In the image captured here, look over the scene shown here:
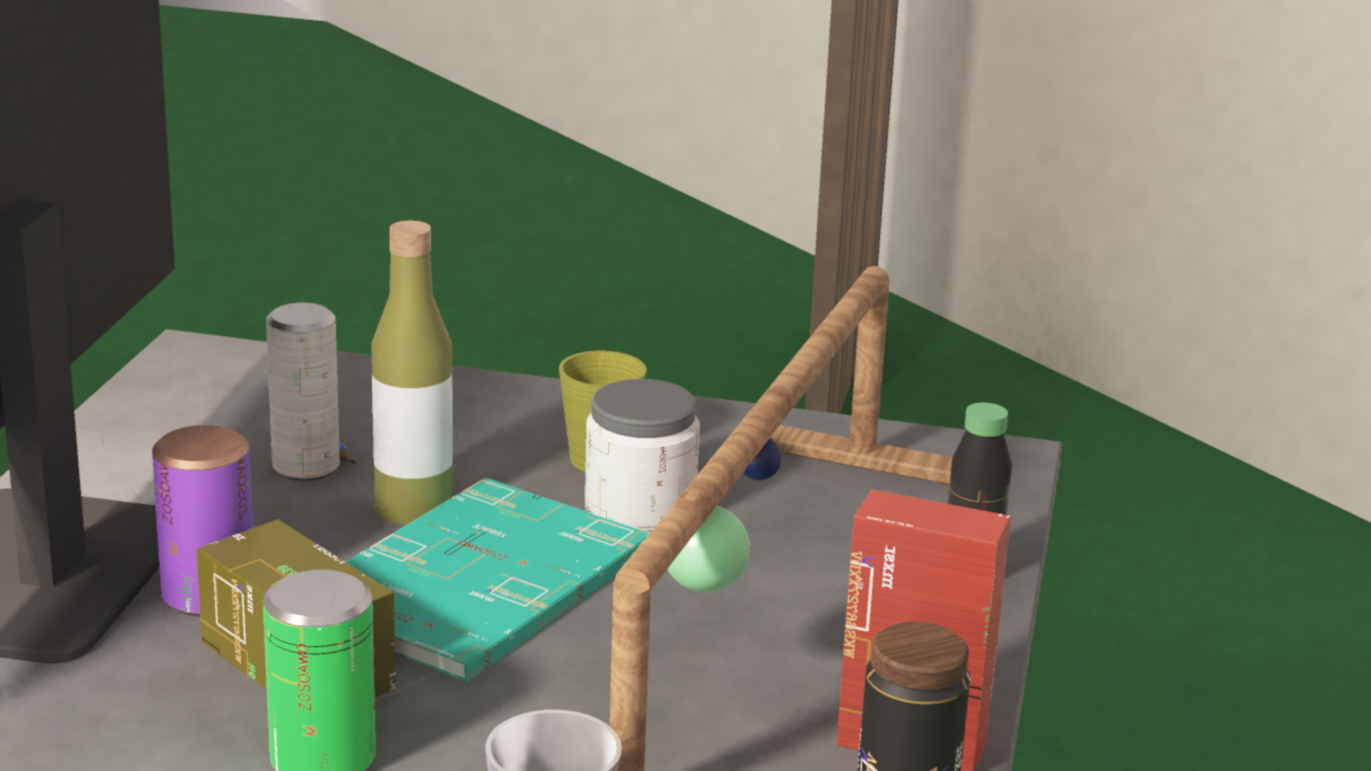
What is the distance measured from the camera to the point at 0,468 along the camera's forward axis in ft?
11.995

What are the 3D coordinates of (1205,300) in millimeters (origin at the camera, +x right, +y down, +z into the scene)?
(880, -143, 3836)

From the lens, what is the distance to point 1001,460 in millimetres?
1642

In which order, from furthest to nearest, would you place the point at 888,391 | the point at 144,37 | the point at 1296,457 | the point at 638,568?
1. the point at 888,391
2. the point at 1296,457
3. the point at 144,37
4. the point at 638,568

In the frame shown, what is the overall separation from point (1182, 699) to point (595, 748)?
78.53 inches

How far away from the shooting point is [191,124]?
5279 mm

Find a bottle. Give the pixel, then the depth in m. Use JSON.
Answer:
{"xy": [411, 386], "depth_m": 1.685}

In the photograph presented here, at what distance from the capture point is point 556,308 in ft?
14.270

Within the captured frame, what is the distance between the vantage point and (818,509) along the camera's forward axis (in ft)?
5.845

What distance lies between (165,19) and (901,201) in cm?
255.1

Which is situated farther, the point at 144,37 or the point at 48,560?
the point at 144,37

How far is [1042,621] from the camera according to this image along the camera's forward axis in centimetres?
333.2

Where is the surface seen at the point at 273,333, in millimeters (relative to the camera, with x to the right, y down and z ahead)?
(-316, -40, 1743)

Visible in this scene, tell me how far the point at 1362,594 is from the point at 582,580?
2123mm

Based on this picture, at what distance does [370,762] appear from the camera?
143.1cm

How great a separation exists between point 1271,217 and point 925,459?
201.8cm

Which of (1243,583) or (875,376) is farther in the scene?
(1243,583)

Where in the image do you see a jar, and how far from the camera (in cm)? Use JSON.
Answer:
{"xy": [639, 450], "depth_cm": 169.5}

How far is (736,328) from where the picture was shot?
14.090 ft
